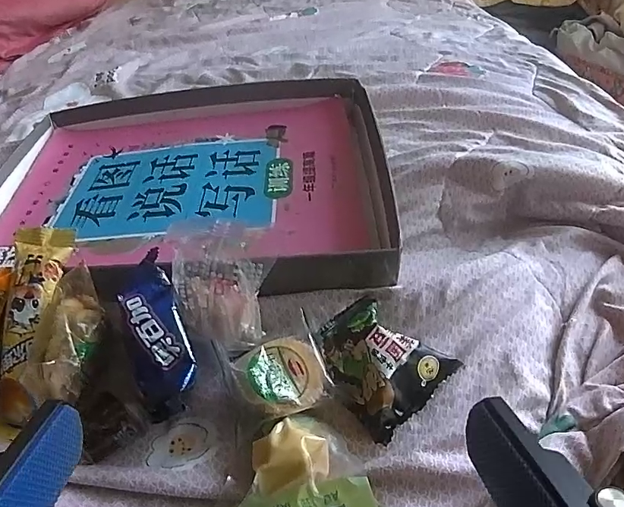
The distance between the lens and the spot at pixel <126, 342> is 18.4 centimetres.
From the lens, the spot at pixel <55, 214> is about 31.6 centimetres away.
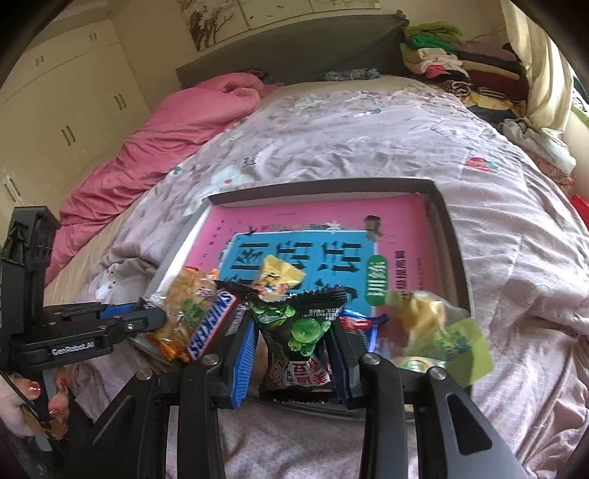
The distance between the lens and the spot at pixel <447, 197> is 21.8 centimetres.
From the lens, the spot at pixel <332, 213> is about 25.0 centimetres away.
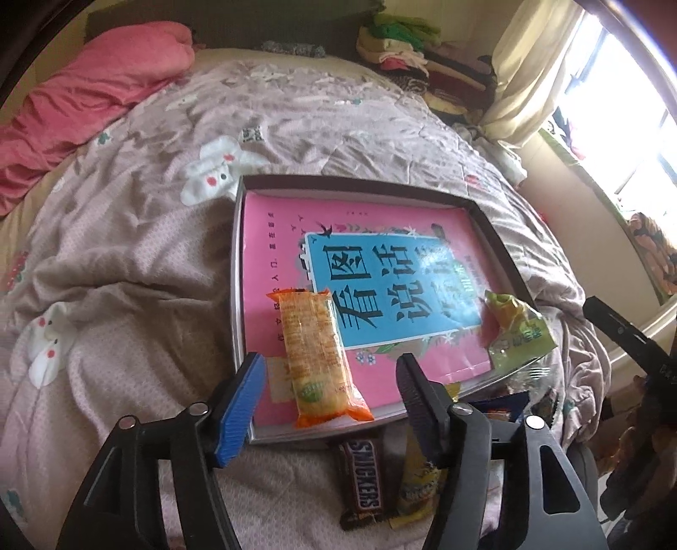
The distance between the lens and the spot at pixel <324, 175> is 25.1 centimetres.
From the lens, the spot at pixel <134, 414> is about 11.4 centimetres away.
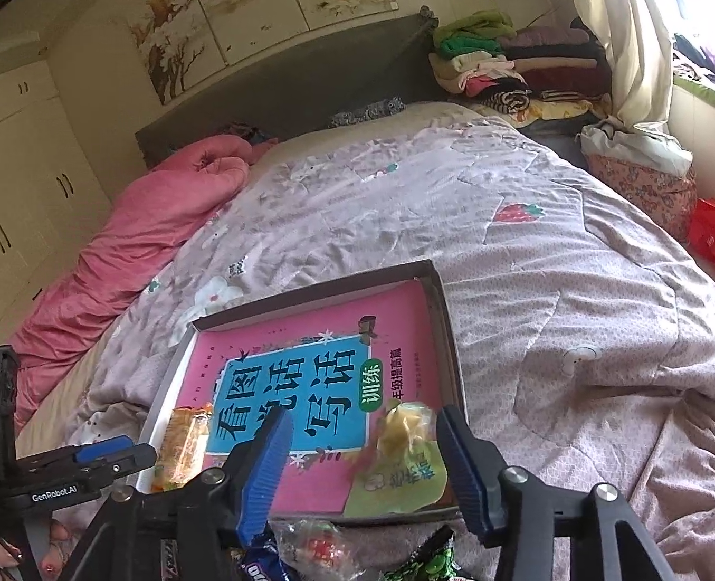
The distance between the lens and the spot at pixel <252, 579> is 11.8 centimetres.
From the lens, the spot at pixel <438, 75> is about 153.7 centimetres away.
